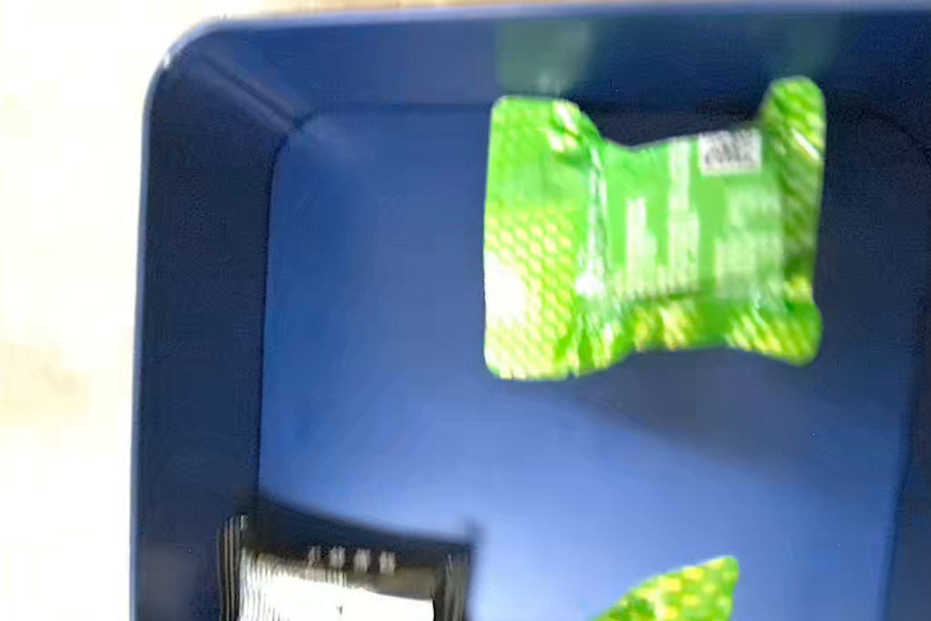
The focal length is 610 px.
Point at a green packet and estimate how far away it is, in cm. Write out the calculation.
Location: (643, 245)
Edge pixels: (484, 240), (817, 219)
Size in the image = √((817 − 484)² + (240 − 219)²) = 334 px
Actual size ≈ 8.4 cm
Depth = focal length × actual size / size in the image = 610 × 8.4 / 334 = 15.3 cm
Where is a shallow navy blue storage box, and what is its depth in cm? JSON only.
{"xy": [860, 471], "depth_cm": 16.2}
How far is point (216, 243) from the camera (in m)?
0.174
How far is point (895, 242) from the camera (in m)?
0.157
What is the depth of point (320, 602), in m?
0.180
